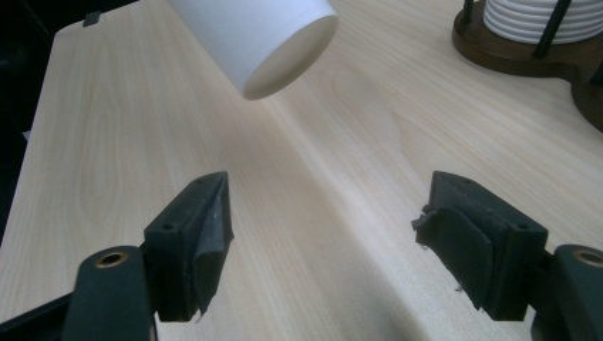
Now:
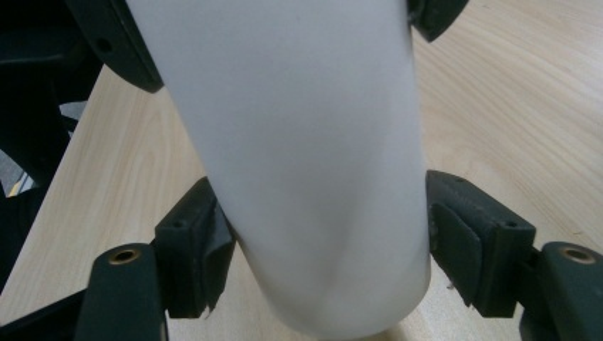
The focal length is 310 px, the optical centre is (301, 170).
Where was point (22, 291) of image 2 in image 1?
[24, 211]
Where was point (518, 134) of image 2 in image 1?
[369, 47]
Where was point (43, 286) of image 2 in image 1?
[40, 205]
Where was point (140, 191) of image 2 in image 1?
[101, 137]
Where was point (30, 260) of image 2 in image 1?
[24, 194]
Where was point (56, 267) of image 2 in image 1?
[46, 193]
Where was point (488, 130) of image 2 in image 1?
[350, 49]
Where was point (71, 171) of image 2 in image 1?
[41, 138]
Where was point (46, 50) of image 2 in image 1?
out of view
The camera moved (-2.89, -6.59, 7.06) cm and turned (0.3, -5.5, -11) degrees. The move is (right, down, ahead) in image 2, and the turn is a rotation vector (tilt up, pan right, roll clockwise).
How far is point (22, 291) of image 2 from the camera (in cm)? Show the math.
Same point in image 1: (24, 211)
Lens distortion: small
Without the rotation = (24, 211) rotated by (-0.3, 5.5, 11) degrees = (71, 163)
Parallax in y = 163 − 291 = -128 px
Pixels from centre = 163 − 170 = -7 px
Depth = (focal length × move down − pixels from centre × move ahead) ÷ parallax = (310 × (-6.59) − (-7) × 7.06) ÷ (-128) = (-2042.9 − (-49.42)) ÷ (-128) = -1993.48 ÷ (-128) = 15.6 cm
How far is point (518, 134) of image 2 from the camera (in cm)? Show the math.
Same point in image 1: (369, 47)
Lens distortion: small
Without the rotation = (369, 47) rotated by (-0.3, 5.5, 11) degrees = (424, 64)
Parallax in x = 424 − 518 = -94 px
Pixels from centre = 424 − 301 = 123 px
Depth = (focal length × move right − pixels from centre × move ahead) ÷ parallax = (310 × (-2.89) − 123 × 7.06) ÷ (-94) = (-895.9 − 868.38) ÷ (-94) = -1764.28 ÷ (-94) = 18.8 cm
